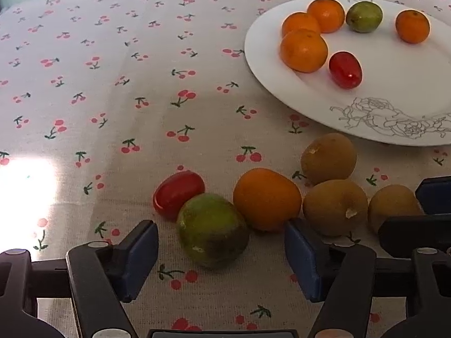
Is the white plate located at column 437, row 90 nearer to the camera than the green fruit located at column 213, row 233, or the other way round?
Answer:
In the depth comparison of the green fruit located at column 213, row 233 and the white plate located at column 437, row 90, the closer one is the green fruit.
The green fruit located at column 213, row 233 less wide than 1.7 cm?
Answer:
No.
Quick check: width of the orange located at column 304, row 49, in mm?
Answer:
To grasp the orange located at column 304, row 49, the gripper must open about 34 mm.
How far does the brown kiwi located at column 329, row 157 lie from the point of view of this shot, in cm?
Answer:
The brown kiwi located at column 329, row 157 sits 18.6 cm from the camera.
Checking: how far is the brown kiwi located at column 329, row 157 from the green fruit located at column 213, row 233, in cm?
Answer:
The Euclidean distance from the brown kiwi located at column 329, row 157 to the green fruit located at column 213, row 233 measures 7.2 cm.
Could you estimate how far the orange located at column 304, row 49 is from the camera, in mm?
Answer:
The orange located at column 304, row 49 sits 250 mm from the camera.
